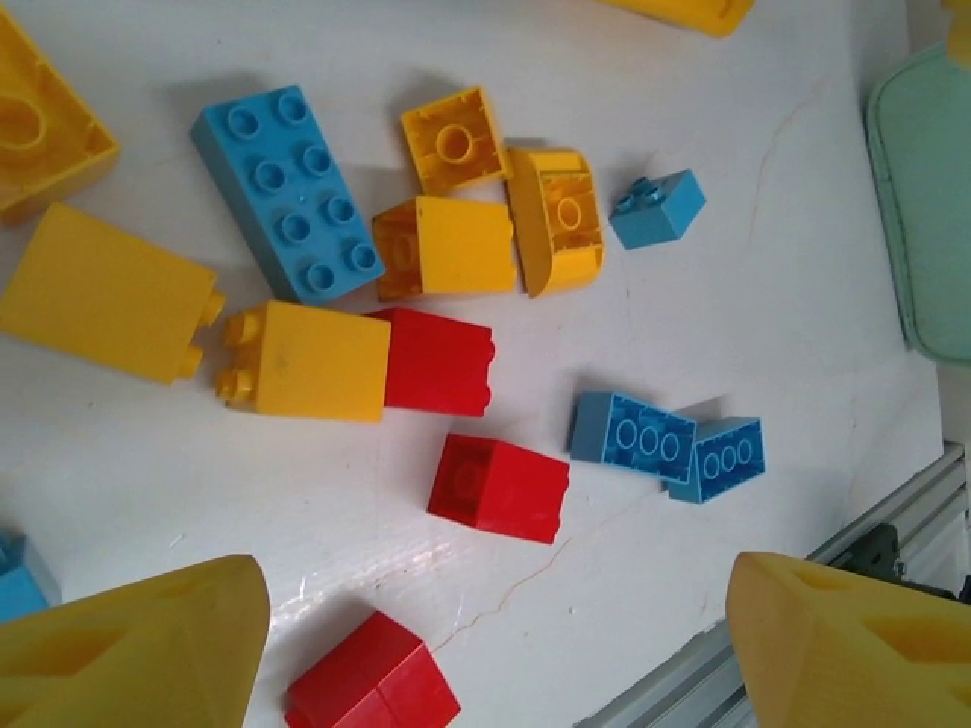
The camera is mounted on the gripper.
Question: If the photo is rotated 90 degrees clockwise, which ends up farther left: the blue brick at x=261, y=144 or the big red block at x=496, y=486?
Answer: the big red block

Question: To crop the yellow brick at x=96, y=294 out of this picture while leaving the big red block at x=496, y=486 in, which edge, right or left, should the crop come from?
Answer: left

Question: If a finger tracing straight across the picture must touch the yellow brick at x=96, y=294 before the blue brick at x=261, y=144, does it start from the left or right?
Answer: left

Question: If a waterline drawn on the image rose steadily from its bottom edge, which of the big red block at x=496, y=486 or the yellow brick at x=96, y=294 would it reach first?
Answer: the big red block

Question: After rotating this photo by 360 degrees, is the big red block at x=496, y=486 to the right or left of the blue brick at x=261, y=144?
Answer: right

